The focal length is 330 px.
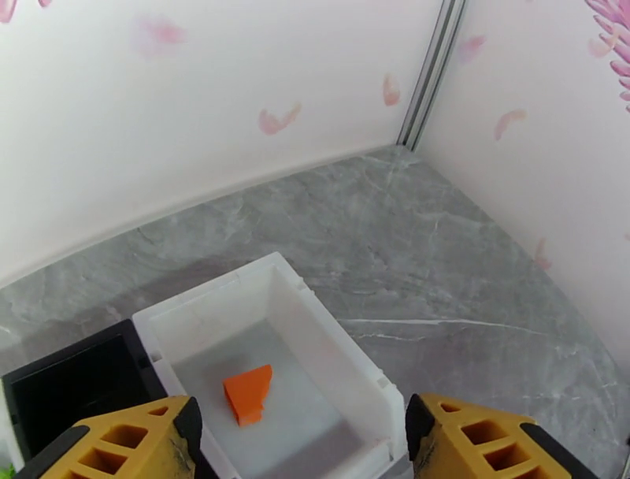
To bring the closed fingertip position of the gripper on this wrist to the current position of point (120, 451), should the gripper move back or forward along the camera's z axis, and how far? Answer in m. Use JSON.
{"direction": "back", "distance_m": 0.036}

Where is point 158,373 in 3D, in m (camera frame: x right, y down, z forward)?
(-0.088, 0.074, 0.173)

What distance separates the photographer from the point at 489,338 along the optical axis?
1.059ft

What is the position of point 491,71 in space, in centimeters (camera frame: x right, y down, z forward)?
(31.4, -30.0, 42.2)

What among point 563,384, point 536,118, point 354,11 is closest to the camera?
point 563,384

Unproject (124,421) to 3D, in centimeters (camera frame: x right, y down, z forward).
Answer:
(-4.7, 4.4, 6.6)

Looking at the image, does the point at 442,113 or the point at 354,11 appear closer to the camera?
the point at 354,11

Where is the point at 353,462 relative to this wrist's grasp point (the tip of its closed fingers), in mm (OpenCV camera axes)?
(31, 99, 102)

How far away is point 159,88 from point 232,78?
3.39 inches

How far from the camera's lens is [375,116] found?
0.525m

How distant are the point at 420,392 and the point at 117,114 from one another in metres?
0.397

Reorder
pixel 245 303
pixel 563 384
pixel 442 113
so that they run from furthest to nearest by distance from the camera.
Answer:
pixel 442 113 → pixel 563 384 → pixel 245 303

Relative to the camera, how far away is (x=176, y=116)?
0.314 metres

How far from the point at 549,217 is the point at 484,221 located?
13.3 cm

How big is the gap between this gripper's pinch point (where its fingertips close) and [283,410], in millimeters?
175

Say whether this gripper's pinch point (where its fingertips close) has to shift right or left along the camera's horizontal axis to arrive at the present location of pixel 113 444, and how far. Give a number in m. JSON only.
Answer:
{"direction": "left", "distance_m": 0.047}

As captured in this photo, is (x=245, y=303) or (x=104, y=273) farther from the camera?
(x=104, y=273)

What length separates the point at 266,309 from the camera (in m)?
0.278

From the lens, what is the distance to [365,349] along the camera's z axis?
0.296 metres

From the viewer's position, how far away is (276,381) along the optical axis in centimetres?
26.0

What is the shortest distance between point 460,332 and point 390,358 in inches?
3.73

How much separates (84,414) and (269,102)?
394 millimetres

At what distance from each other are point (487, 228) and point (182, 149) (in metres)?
0.448

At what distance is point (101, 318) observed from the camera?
26.3cm

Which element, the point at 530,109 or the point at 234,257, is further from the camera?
the point at 530,109

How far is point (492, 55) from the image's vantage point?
407 millimetres

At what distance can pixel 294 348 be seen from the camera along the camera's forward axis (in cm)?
27.1
